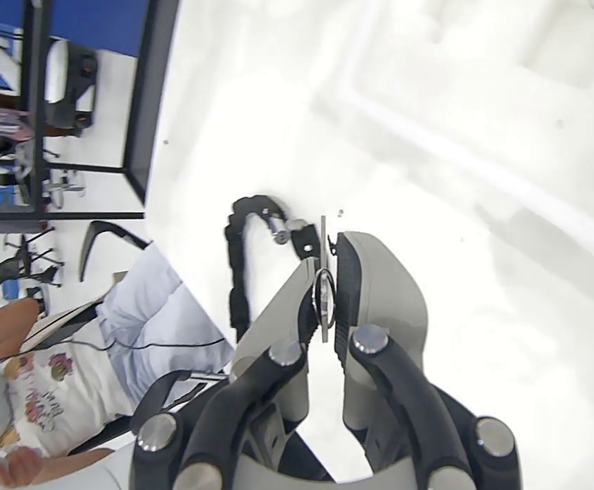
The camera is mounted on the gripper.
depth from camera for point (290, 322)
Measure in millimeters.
98 millimeters from the camera.
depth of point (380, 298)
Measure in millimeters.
I'd estimate 97 millimeters.
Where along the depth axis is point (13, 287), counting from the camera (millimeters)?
Close to 4692 millimeters.
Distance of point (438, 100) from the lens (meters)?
0.250 meters from the camera.
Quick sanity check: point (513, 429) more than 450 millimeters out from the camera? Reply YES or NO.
NO
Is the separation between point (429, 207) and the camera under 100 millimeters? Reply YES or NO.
NO
